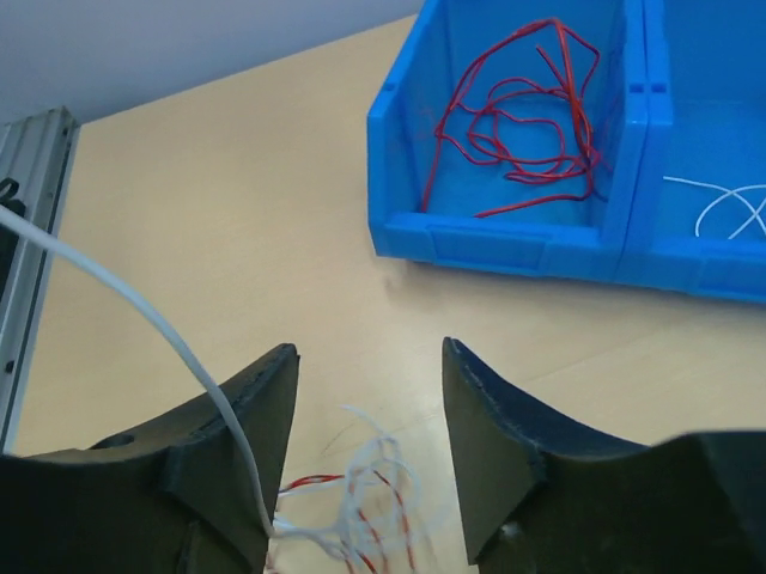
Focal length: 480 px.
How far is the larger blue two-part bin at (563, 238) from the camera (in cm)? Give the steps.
Real size ≈ 15.0 cm
Edges: (368, 140), (644, 140)
Size in the image = 644 - 368 = 276 px
Depth = focal length · real size / size in the image = 480 · 15.0 / 276 = 26.1 cm
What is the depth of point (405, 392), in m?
0.290
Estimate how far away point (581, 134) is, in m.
0.384
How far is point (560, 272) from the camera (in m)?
0.288
